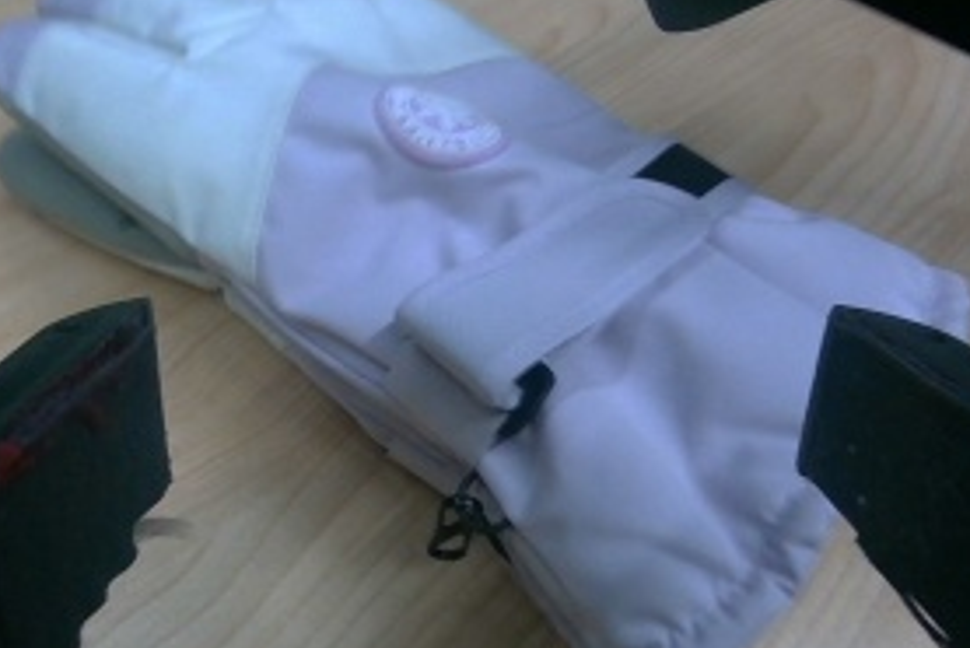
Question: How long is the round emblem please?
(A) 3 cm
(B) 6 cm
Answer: A

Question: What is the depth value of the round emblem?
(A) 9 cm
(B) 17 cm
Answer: B

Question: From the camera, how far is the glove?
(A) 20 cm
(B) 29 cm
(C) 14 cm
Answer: C

